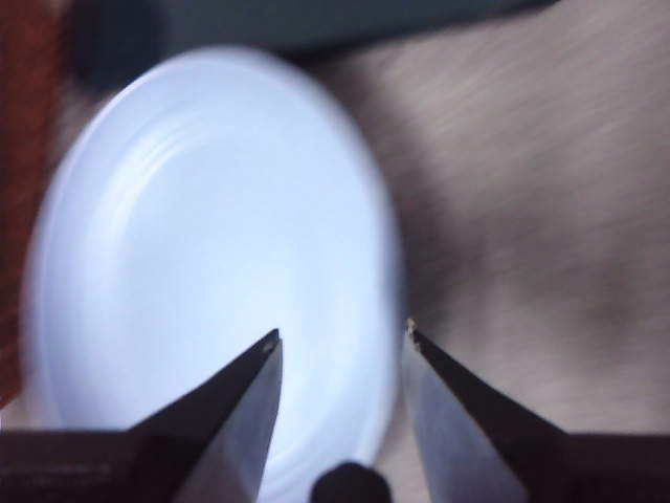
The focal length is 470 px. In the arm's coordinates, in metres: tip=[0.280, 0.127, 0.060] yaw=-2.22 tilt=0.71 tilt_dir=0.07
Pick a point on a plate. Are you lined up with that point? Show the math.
Plate: at (215, 214)
Going straight down, the gripper lands at: (414, 352)
Gap right in the image ~ -0.089 m
Gap up in the image ~ 0.056 m
Image right, in the arm's axes = (cos(yaw), sin(yaw)) = (cos(-2.22), sin(-2.22)) = (-0.605, -0.797)
Image up, in the arm's axes = (-sin(yaw), cos(yaw)) = (0.797, -0.605)
Move = gap right * image right + gap up * image up = -0.089 * (-0.605, -0.797) + 0.056 * (0.797, -0.605) = (0.098, 0.037) m
Target = tip + move = (0.280, 0.127) + (0.098, 0.037) = (0.378, 0.164) m
Length of the move = sqrt(0.098**2 + 0.037**2) = 0.105 m
Lined up (within 0.02 m)? 0.105 >= 0.02, so no
